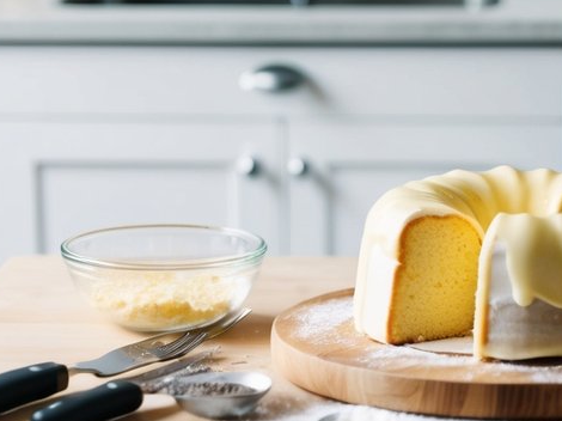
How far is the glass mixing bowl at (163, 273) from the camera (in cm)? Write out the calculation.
Edges: (60, 253), (266, 253)
True size ~ 17.2 cm
Size in pixels = 266 - 60 = 206 px
Focal length ~ 1680 px
Depth = focal length * true size / size in pixels = 1680 * 17.2 / 206 = 140.3 cm
